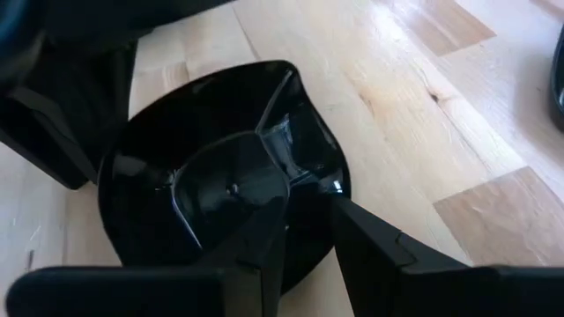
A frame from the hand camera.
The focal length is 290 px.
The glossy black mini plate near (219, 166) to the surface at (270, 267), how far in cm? approx. 7.2 cm
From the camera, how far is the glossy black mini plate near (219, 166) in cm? approx. 13.1 cm
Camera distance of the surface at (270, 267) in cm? approx. 6.8 cm
